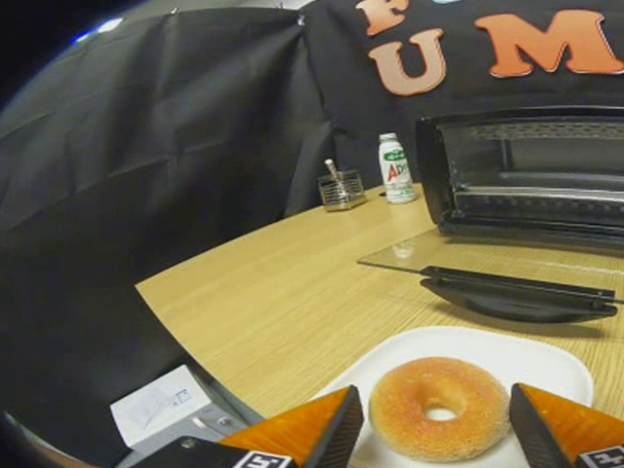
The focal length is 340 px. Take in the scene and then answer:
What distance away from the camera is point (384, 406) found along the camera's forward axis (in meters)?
0.144

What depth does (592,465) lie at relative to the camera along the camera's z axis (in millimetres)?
41

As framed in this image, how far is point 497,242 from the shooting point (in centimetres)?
36.4

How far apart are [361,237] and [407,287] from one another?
221 millimetres

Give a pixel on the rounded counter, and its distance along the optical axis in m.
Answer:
(282, 294), 0.406 m

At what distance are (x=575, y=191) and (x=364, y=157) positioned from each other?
40.21 inches

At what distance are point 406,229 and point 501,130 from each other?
9.69 inches

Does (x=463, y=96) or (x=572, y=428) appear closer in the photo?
(x=572, y=428)

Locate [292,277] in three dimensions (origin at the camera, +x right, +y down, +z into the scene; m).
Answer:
(-0.028, 0.065, 0.456)

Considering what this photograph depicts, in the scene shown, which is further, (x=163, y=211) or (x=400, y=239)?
(x=163, y=211)

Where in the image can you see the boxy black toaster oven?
(580, 176)

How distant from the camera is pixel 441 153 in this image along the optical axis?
1.218ft

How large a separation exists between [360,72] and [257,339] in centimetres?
111.6

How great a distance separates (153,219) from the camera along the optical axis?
946 mm

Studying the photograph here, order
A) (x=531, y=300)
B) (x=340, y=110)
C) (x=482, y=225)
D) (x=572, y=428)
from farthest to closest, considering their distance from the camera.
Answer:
(x=340, y=110) → (x=482, y=225) → (x=531, y=300) → (x=572, y=428)

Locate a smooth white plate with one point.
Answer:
(486, 362)

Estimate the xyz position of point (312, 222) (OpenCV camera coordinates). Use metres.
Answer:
(-0.001, -0.028, 0.744)

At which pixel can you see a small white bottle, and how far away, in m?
(395,169), 0.680 m

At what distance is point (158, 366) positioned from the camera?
102.0 cm

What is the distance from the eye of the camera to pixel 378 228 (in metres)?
0.568

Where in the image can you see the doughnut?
(439, 421)

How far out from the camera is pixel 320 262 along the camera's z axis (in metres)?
0.482

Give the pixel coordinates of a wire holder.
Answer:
(340, 189)
